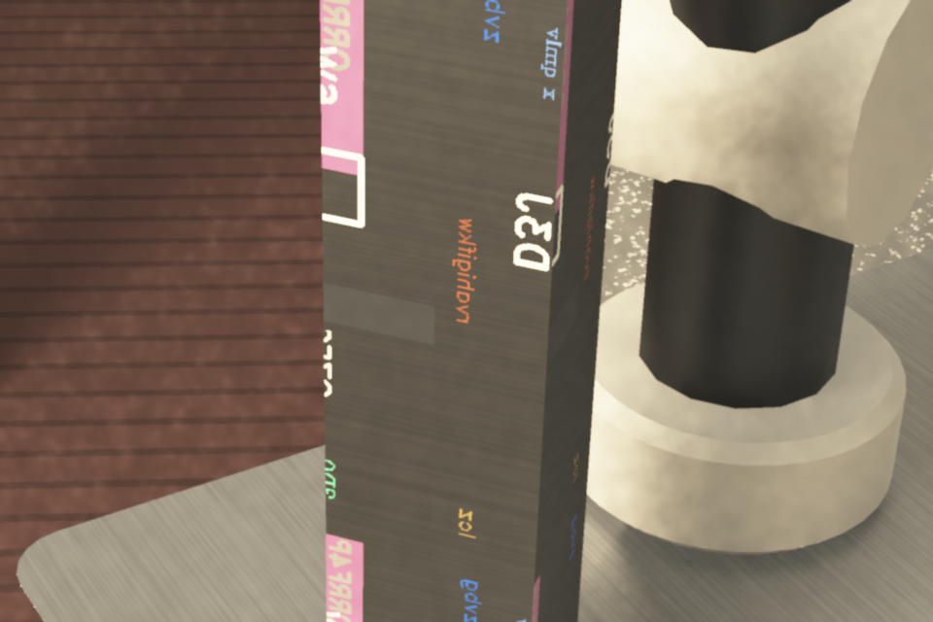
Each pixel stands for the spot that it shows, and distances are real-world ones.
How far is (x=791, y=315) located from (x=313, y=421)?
1.609 meters

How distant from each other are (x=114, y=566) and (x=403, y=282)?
0.165 m

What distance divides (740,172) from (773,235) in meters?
0.023

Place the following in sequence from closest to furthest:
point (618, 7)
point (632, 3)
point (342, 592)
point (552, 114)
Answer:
point (552, 114), point (618, 7), point (342, 592), point (632, 3)

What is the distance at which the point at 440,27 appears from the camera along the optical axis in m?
0.370

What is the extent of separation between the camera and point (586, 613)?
0.519 metres

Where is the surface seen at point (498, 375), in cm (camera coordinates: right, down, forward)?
(0.6, 1.2, 40.4)

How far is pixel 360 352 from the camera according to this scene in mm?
413

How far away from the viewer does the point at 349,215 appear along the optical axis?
1.303ft

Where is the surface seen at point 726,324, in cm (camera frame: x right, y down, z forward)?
(6.4, 0.3, 52.1)

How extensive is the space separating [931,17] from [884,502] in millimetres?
139

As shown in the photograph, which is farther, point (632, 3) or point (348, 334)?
point (632, 3)

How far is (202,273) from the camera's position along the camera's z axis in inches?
92.07

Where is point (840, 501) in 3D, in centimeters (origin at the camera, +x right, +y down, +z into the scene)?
(9.4, 4.8, 53.5)

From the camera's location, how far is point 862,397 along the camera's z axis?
1.769 ft

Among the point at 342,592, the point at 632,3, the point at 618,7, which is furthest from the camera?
the point at 632,3

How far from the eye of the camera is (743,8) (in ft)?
1.546

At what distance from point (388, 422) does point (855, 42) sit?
0.139m

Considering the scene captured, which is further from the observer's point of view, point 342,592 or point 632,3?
point 632,3

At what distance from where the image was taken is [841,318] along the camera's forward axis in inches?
21.15

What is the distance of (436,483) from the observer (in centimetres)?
42.3

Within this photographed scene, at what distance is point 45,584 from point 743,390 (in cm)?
18.0

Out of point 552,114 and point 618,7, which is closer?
point 552,114
